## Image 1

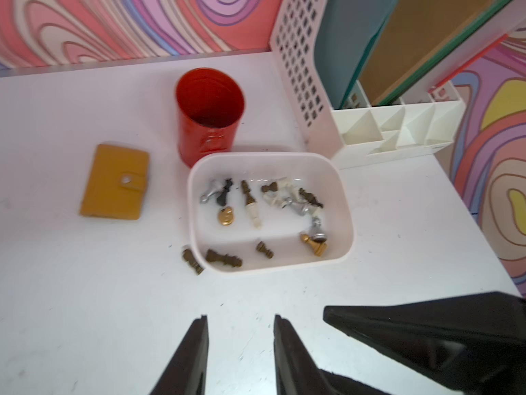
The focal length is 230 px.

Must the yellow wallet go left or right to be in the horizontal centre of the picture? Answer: Right
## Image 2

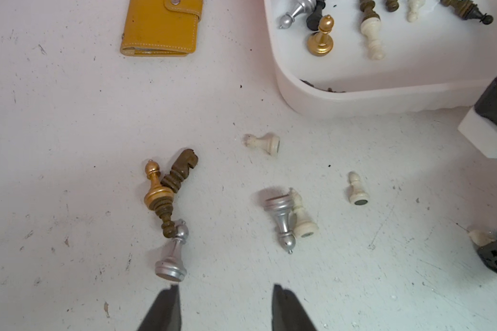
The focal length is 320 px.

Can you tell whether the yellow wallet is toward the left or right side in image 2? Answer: Left
